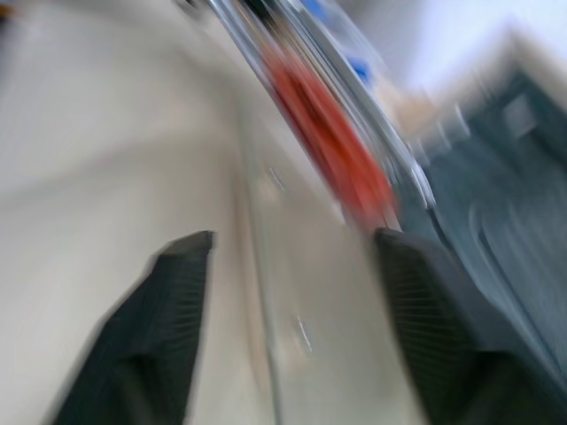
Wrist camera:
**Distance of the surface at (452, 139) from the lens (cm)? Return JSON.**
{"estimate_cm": 33.8}

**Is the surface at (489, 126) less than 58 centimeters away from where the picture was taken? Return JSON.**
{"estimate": true}

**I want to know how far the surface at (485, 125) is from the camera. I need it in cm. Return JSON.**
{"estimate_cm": 32.1}

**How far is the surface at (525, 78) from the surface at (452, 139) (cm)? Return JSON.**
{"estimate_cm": 8.2}

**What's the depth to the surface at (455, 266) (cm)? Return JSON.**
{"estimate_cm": 7.3}

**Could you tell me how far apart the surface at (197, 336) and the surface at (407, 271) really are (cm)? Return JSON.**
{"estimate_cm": 5.0}

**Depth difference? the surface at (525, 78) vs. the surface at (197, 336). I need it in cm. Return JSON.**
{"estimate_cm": 18.4}

